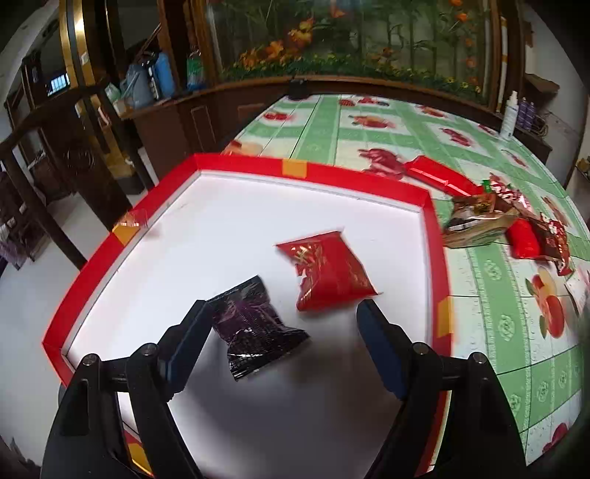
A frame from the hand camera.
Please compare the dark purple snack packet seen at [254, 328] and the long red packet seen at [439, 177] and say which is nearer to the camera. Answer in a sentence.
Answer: Looking at the dark purple snack packet seen at [254, 328] and the long red packet seen at [439, 177], the camera sits closer to the dark purple snack packet.
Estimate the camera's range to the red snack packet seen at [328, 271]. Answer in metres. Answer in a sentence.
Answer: From where the picture was taken, the red snack packet seen at [328, 271] is about 0.129 m away.
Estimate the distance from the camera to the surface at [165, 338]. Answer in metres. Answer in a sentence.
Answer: Judging by eye, the surface at [165, 338] is 0.076 m from the camera.
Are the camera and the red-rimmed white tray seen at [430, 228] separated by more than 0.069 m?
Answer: Yes
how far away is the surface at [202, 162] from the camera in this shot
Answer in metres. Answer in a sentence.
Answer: From the lens, the surface at [202, 162] is about 0.247 m away.
